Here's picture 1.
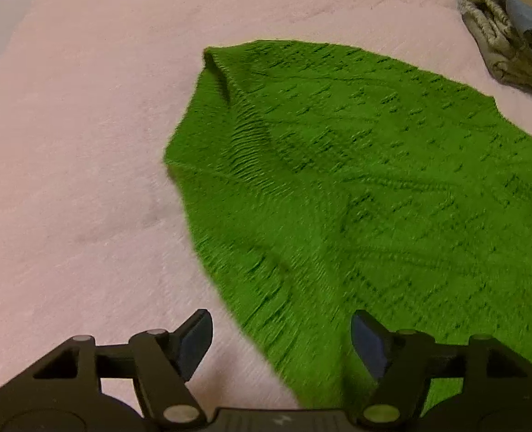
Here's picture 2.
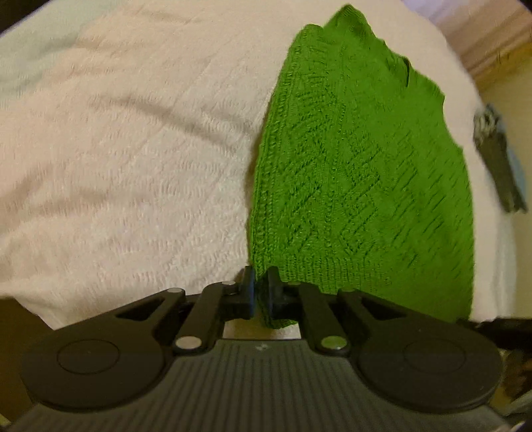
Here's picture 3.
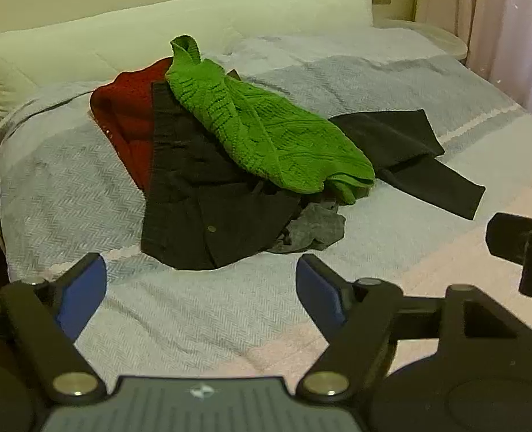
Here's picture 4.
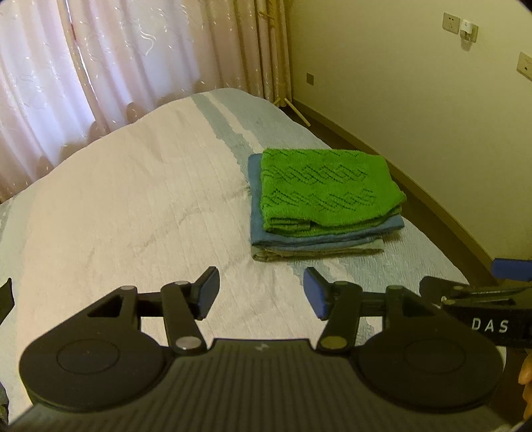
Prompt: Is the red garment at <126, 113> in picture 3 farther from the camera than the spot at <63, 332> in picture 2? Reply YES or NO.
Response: YES.

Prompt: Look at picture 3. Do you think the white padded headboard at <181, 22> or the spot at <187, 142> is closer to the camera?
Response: The spot at <187, 142>.

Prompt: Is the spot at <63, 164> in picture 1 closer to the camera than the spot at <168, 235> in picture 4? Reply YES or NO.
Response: YES.

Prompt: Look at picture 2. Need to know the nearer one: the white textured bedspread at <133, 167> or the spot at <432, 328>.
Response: The spot at <432, 328>.

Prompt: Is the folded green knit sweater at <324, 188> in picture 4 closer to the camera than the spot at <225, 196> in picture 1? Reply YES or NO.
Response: NO.

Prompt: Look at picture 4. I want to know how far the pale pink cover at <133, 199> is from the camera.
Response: 0.645 m.

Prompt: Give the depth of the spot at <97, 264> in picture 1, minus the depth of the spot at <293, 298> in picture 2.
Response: 0.138 m.

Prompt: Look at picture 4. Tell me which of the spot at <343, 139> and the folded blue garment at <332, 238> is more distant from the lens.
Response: The spot at <343, 139>.

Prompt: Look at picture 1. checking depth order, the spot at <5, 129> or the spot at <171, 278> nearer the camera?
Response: The spot at <171, 278>.

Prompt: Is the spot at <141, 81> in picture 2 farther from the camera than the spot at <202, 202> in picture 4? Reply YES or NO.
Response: NO.

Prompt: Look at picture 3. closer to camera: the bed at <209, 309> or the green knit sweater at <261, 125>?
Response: The bed.

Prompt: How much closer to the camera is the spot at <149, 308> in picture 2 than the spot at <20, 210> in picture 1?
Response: 0.178 m.

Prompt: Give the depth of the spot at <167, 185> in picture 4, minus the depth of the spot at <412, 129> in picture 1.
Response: 0.341 m.

